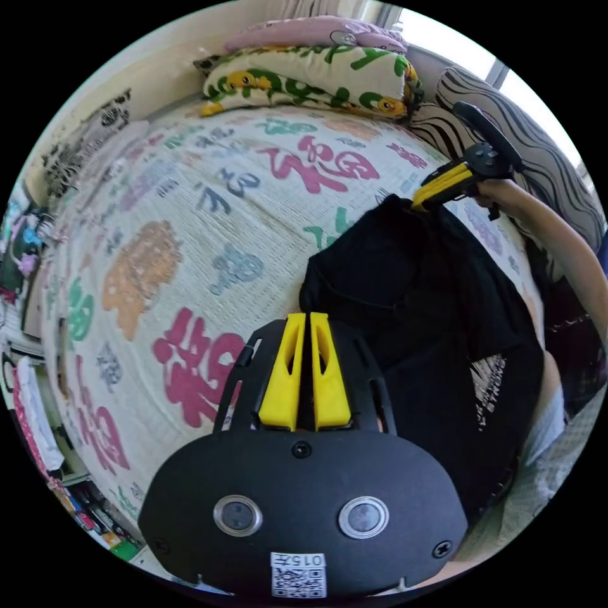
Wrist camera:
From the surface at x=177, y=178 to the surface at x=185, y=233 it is 7 inches.
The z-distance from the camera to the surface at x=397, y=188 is 11 inches.
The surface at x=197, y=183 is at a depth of 10 inches.
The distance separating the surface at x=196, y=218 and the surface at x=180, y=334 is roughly 7 inches.
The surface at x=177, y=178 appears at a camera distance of 10 inches.
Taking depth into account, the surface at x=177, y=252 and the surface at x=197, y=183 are 6 inches apart.
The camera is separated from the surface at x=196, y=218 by 9 inches.
